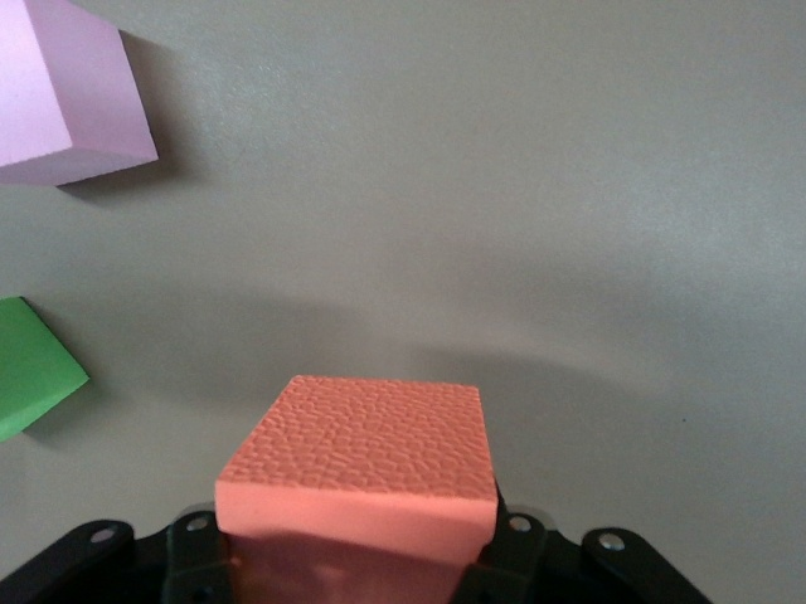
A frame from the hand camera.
1. How far away from the viewer does the green block near x=40, y=374 sit?
25.1 cm
2. To pick up the orange block near x=370, y=464, how wide is it across?
6.2 cm
3. Which of these is closer to the viewer: the orange block near x=370, y=464 or the purple block near x=73, y=125?
the orange block
